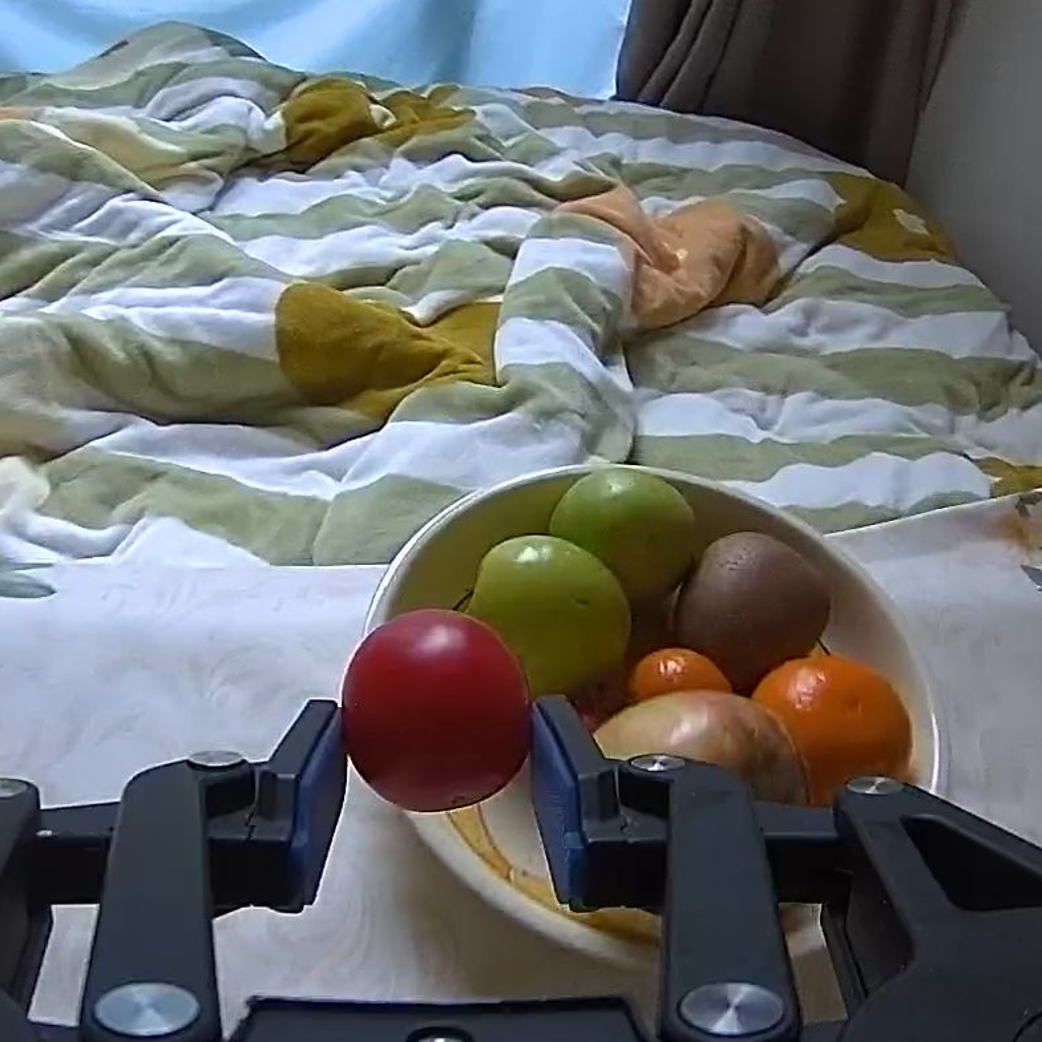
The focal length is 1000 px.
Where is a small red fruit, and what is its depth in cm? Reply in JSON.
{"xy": [437, 709], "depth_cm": 13.4}
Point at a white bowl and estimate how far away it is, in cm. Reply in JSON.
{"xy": [887, 622], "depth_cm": 32.6}
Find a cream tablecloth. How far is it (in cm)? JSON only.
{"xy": [122, 675], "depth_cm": 31.6}
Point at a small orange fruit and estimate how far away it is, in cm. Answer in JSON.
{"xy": [833, 722], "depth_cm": 27.1}
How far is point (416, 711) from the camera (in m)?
0.135
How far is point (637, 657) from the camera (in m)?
0.329
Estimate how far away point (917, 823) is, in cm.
8.7
